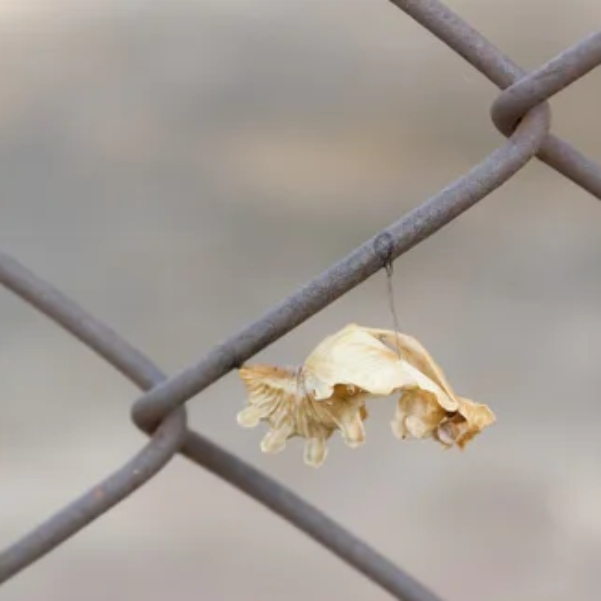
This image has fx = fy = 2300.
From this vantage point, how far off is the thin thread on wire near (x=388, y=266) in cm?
25.6
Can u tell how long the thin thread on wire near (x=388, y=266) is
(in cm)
1.4
